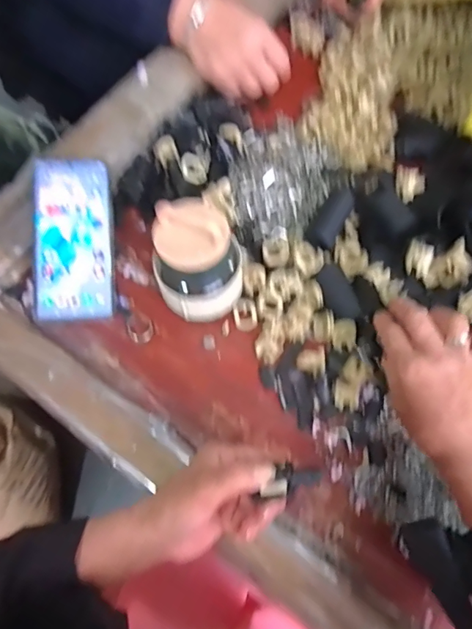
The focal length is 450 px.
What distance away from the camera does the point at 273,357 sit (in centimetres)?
42.8

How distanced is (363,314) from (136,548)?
0.266 m

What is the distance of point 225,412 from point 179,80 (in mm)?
370

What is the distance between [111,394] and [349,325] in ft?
0.737

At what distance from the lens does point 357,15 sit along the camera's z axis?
0.503 meters

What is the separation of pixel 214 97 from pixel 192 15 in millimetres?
90

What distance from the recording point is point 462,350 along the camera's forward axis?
13.49 inches

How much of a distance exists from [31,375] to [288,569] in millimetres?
277

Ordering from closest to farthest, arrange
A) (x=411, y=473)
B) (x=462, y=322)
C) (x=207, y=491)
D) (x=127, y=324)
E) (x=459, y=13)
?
(x=207, y=491) < (x=462, y=322) < (x=411, y=473) < (x=127, y=324) < (x=459, y=13)

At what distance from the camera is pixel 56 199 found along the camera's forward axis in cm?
44.8

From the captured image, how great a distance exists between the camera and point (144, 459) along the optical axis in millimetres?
389

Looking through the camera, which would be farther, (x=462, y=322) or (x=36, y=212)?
(x=36, y=212)

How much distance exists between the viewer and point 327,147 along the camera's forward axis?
49.8 cm

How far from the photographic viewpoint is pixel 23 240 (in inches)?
17.57

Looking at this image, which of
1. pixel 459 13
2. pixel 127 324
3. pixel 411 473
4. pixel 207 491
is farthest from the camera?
pixel 459 13

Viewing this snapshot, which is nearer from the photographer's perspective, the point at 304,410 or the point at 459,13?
the point at 304,410

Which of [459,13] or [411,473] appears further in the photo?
[459,13]

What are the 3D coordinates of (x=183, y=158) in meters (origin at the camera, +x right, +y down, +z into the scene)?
(-0.055, -0.165, 0.477)

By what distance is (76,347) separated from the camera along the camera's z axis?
0.439 metres

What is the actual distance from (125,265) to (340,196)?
0.226 m

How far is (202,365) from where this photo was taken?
0.430 m

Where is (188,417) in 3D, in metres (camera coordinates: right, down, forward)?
(-0.043, 0.095, 0.414)

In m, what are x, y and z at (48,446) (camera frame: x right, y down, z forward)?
(-0.379, 0.268, 0.913)
